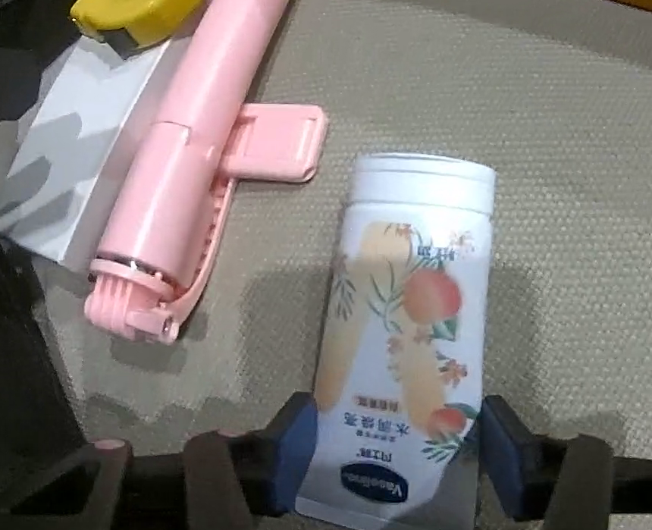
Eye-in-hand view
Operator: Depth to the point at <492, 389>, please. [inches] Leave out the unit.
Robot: 5.4
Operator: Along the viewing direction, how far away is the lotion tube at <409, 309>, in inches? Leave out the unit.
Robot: 4.9
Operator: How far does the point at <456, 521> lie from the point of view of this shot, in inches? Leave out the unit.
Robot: 4.4
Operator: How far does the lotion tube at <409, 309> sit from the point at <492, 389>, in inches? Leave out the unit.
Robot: 1.3
